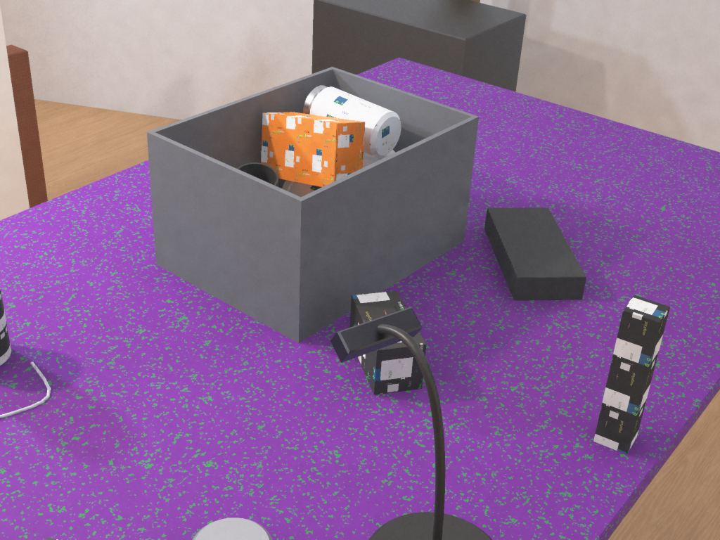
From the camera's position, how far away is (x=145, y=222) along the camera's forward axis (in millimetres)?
1614

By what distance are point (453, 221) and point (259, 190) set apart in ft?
1.318

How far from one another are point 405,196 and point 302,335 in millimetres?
255

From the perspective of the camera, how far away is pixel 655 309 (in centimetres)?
110.2

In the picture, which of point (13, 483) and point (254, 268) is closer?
point (13, 483)

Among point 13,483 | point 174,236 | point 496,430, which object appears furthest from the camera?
point 174,236

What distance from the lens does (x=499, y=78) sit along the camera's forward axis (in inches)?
123.32

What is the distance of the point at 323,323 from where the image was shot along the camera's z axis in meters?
1.374

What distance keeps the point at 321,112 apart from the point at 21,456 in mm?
710

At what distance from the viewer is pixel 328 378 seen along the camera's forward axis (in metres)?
1.280

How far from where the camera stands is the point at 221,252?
4.530 feet

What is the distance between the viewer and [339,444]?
1.172 meters

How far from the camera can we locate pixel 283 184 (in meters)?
1.627

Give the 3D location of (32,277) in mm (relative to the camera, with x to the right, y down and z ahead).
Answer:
(-488, 11, 1455)

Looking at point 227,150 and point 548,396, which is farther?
point 227,150

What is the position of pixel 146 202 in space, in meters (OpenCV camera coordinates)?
(-0.367, -0.117, 1.675)

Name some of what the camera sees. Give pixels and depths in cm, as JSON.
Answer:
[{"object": "box", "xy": [631, 373], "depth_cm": 112.7}]

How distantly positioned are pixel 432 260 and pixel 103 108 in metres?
3.041
